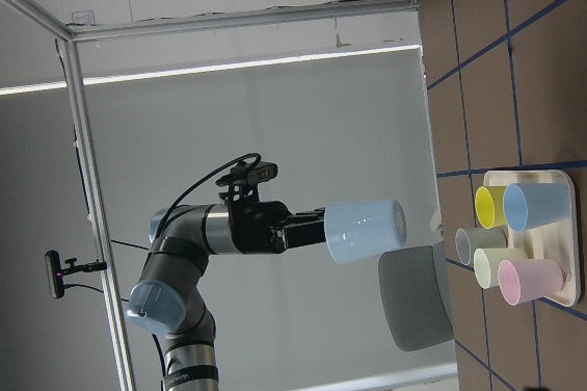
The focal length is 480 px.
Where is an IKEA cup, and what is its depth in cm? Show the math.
Position in the image: (532, 205)
Edge pixels: (535, 183), (538, 226)
Size in pixels = sqrt((538 - 535)^2 + (226 - 183)^2) = 43 px
Real size: about 6.7 cm
Depth = focal length * real size / size in pixels = 480 * 6.7 / 43 = 74.8 cm
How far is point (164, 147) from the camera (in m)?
2.43
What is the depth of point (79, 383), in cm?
243.0
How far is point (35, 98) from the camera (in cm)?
232.3
